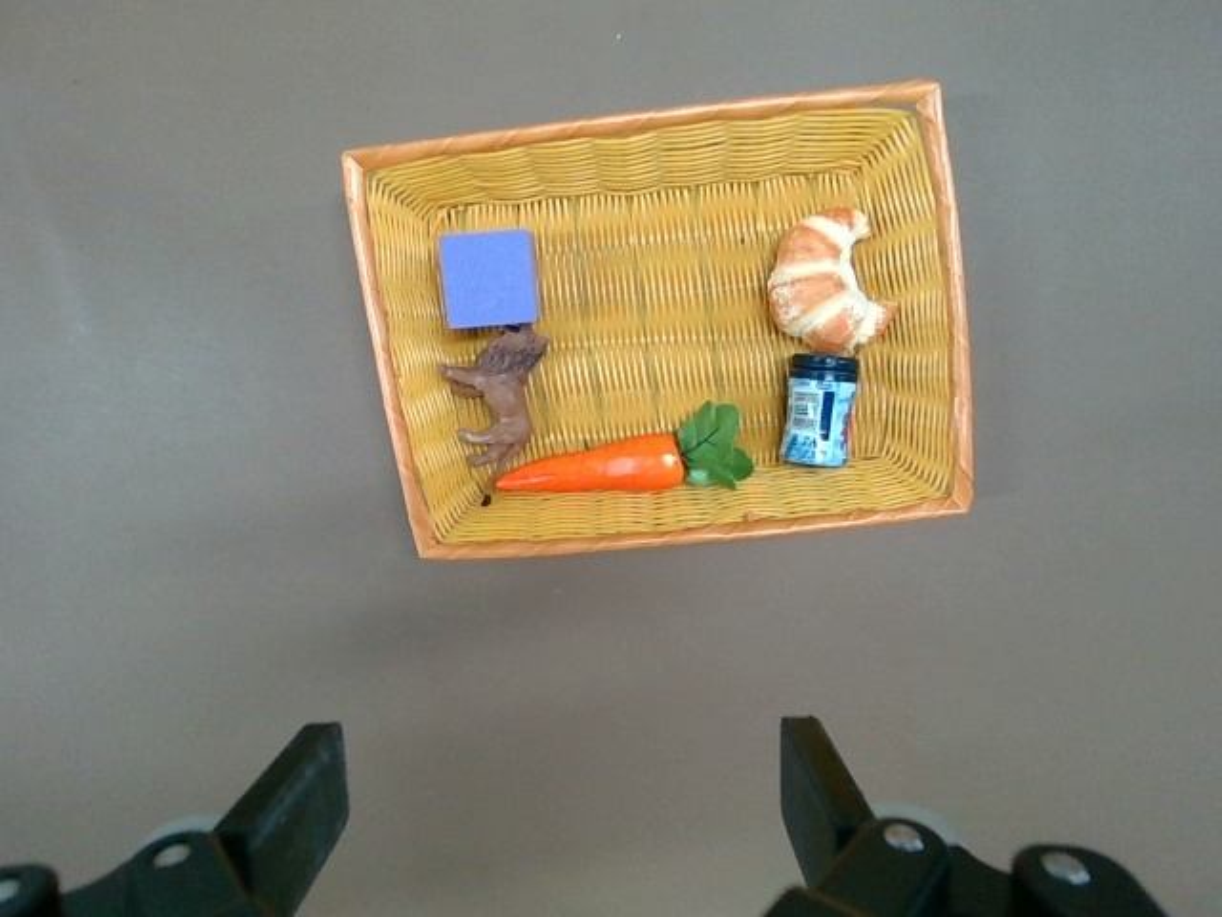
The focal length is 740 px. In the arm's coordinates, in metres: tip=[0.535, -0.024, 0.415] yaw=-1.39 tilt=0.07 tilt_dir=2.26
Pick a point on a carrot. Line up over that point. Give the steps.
Carrot: pixel (594, 465)
Going straight down, the gripper lands at: (628, 464)
Error right in the picture ≈ -0.025 m
Error up in the picture ≈ -0.002 m
Picture right, in the arm's axes = (cos(yaw), sin(yaw)) = (cos(-1.39), sin(-1.39)) = (0.180, -0.984)
Picture up, in the arm's axes = (-sin(yaw), cos(yaw)) = (0.984, 0.180)
Move = error right × picture right + error up × picture up = -0.025 × (0.180, -0.984) + (-0.002) × (0.984, 0.180) = (-0.006, 0.024) m
New position = tip + move = (0.535, -0.024) + (-0.006, 0.024) = (0.529, 0.000) m
Distance to move = √((-0.006)² + 0.024²) = 0.025 m
Lined up to begin with (within 0.02 m)? 0.025 ≥ 0.02, so no
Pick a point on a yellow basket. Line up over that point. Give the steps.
Yellow basket: pixel (392, 344)
Going straight down, the gripper lands at: (628, 464)
Error right in the picture ≈ -0.159 m
Error up in the picture ≈ 0.087 m
Picture right, in the arm's axes = (cos(yaw), sin(yaw)) = (cos(-1.39), sin(-1.39)) = (0.180, -0.984)
Picture up, in the arm's axes = (-sin(yaw), cos(yaw)) = (0.984, 0.180)
Move = error right × picture right + error up × picture up = -0.159 × (0.180, -0.984) + 0.087 × (0.984, 0.180) = (0.057, 0.172) m
New position = tip + move = (0.535, -0.024) + (0.057, 0.172) = (0.592, 0.148) m
Distance to move = √(0.057² + 0.172²) = 0.181 m
Lined up to begin with (within 0.02 m)? 0.181 ≥ 0.02, so no
